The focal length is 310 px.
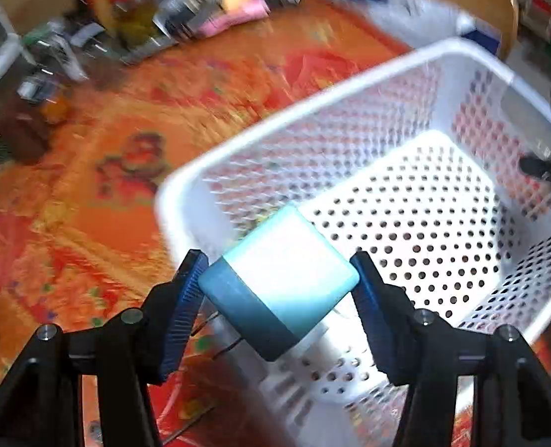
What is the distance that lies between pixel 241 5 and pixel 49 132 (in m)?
0.43

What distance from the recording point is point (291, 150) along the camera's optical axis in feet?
0.78

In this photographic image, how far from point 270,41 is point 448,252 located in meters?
0.42

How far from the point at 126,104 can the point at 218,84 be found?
0.540 ft

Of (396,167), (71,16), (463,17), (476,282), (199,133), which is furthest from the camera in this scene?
(71,16)

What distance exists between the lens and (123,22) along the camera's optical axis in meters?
0.41

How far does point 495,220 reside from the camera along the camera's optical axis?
0.861 feet

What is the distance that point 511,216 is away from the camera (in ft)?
0.84

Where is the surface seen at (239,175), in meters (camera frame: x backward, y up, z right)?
(-0.227, 0.036, -0.027)

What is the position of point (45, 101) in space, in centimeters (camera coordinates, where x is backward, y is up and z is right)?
(-39.5, 19.7, -40.6)

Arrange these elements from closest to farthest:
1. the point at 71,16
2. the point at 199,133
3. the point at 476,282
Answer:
the point at 476,282 → the point at 199,133 → the point at 71,16

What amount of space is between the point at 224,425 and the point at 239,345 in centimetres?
16.1

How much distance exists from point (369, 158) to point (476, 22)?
524 mm

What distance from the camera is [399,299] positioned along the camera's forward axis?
8.9 cm

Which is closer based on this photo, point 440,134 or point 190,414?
point 190,414

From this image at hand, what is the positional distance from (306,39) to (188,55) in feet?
0.69

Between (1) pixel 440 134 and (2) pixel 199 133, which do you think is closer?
(1) pixel 440 134

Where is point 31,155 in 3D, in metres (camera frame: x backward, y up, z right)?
(-0.411, 0.103, -0.438)

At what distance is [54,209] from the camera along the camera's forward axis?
0.37m

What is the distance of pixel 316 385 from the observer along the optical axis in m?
0.23

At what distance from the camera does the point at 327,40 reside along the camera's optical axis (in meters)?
0.44

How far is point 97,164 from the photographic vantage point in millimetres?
393
